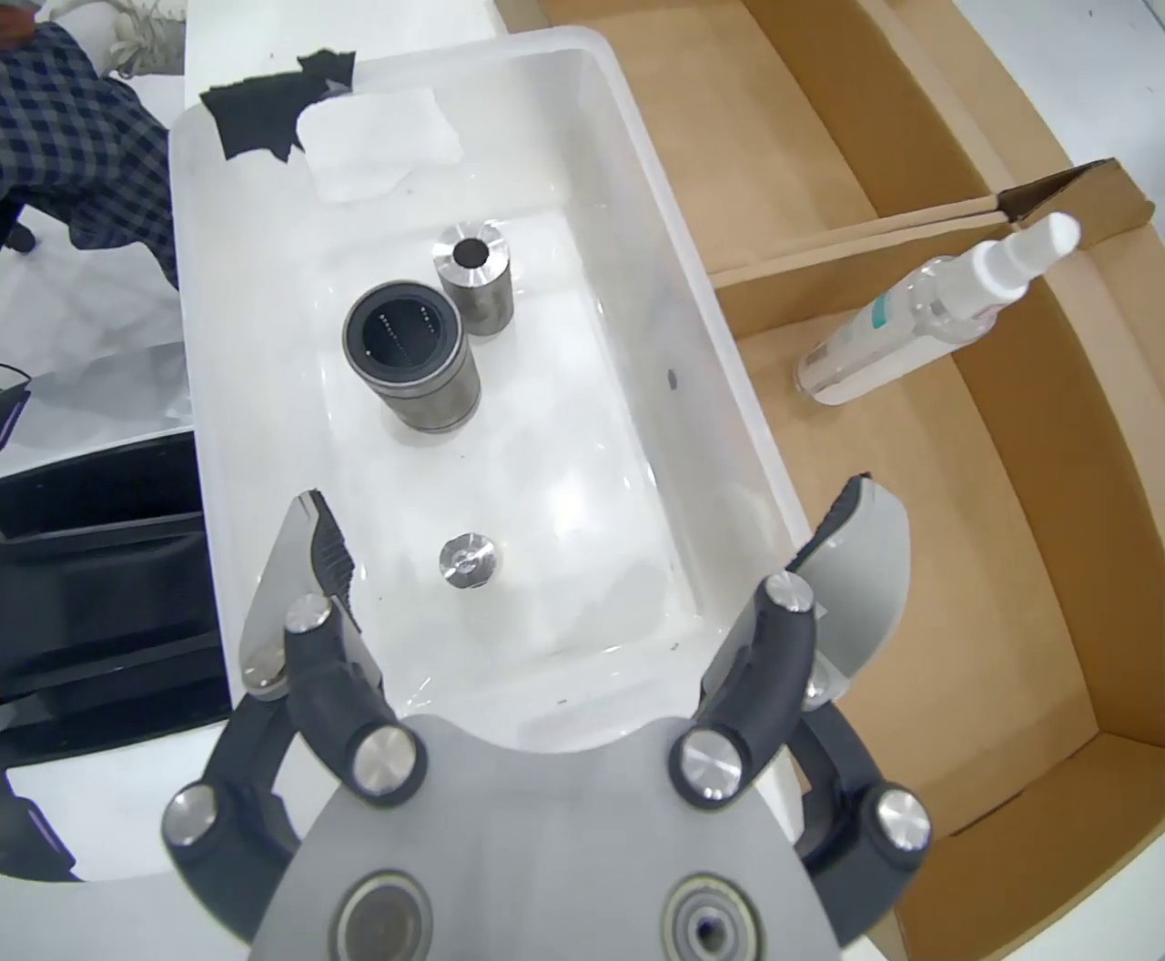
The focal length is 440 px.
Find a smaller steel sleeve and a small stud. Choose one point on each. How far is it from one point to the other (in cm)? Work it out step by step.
Smaller steel sleeve: pixel (473, 280), depth ~ 21.3 cm
Small stud: pixel (470, 561), depth ~ 19.0 cm
Offset across the image ~ 13.3 cm
Depth offset = 21.3 - 19.0 = 2.3 cm
Straight-line distance = sqrt(offset across the image**2 + depth offset**2) = sqrt(13.3**2 + 2.3**2) = 13.5 cm
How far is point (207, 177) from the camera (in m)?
0.183
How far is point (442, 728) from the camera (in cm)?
6.1
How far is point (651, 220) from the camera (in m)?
0.182
